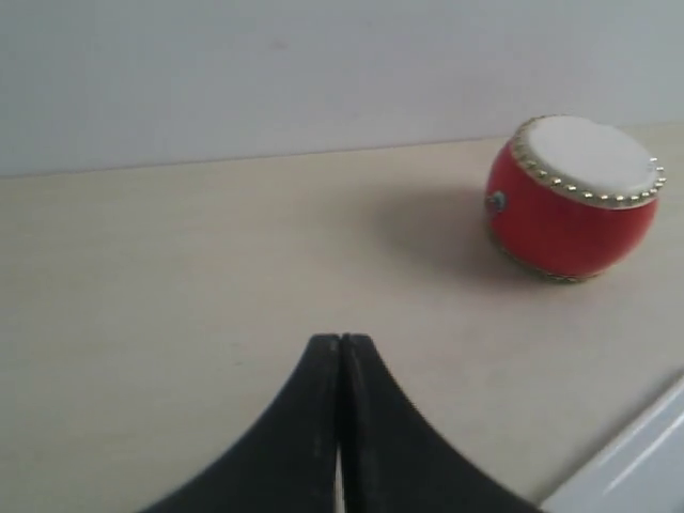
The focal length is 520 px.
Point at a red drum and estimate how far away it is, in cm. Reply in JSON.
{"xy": [573, 186], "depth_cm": 42.1}
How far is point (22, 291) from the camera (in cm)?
43.6
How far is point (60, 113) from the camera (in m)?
0.487
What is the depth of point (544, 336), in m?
0.446
